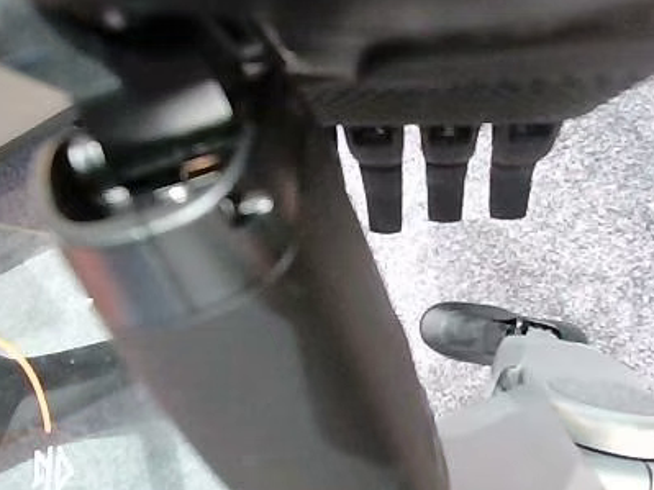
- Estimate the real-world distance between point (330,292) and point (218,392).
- 19mm
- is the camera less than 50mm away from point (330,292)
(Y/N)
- N
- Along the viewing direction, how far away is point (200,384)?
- 66mm
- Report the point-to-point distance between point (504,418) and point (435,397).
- 404mm
